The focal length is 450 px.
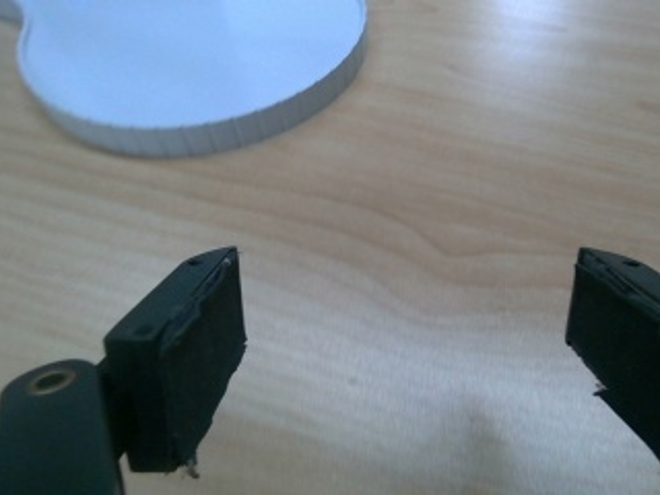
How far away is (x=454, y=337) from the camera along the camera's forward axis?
0.14m

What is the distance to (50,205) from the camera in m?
0.19

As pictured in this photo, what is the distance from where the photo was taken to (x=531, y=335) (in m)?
0.14

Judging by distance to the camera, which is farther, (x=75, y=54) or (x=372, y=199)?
(x=75, y=54)

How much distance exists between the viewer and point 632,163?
177 millimetres

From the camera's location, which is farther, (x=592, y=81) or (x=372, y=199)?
(x=592, y=81)

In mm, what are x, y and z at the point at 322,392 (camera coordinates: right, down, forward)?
(-2, 44, 137)

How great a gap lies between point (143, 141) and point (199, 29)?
2.97 inches

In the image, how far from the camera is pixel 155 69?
0.21m

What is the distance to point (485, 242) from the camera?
0.530 ft

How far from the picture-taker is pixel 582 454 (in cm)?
12.1

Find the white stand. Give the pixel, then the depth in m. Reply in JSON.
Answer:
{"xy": [188, 71], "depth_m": 0.208}

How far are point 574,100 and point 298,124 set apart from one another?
12.9 cm

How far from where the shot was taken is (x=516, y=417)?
0.13 meters

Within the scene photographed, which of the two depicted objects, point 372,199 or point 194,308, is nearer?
point 194,308

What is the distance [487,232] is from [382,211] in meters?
0.04

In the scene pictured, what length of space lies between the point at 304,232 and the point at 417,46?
5.03 inches

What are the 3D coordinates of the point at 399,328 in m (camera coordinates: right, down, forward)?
(0.023, 0.027, 0.146)
